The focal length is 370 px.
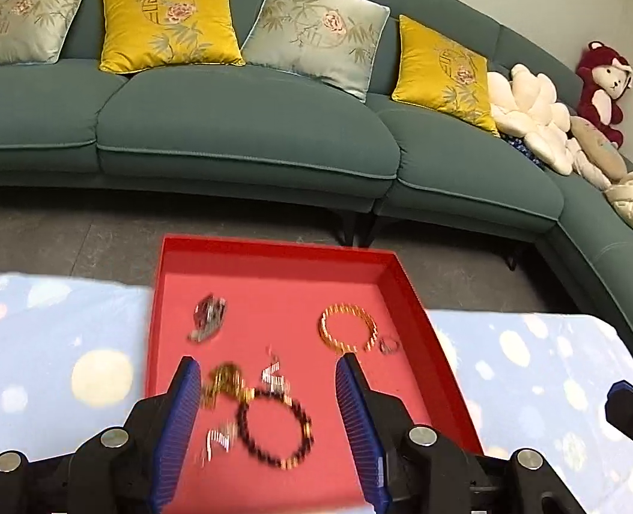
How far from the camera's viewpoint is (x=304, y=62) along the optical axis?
1032mm

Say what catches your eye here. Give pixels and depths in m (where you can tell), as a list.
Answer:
- gold bracelet [349,328]
- dark bead bracelet [275,427]
- teal sofa [232,130]: 0.746 m
- red tray [274,253]: 0.359 m
- earring [277,379]: 0.296 m
- silver clip [208,319]: 0.306 m

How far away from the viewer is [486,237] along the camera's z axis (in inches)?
57.76

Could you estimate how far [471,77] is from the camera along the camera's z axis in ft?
3.831

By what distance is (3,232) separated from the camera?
2.528 ft

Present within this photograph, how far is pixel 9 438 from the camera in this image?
177 millimetres

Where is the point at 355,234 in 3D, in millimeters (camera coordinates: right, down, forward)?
(124, -71, 1165)

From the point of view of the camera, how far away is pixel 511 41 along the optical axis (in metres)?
1.370

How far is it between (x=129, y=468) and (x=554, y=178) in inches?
59.01

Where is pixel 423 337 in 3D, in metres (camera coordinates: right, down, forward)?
(0.102, 0.074, 0.334)

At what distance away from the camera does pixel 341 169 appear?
2.746 ft

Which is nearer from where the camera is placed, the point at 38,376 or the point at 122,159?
the point at 38,376

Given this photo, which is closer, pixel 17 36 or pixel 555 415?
pixel 555 415

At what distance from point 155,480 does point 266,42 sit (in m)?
1.188

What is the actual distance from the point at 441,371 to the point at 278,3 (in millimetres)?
1165

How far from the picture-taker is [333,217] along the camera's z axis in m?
1.232

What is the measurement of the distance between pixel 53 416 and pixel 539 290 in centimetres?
155.1

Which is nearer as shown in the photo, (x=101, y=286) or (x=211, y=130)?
(x=101, y=286)
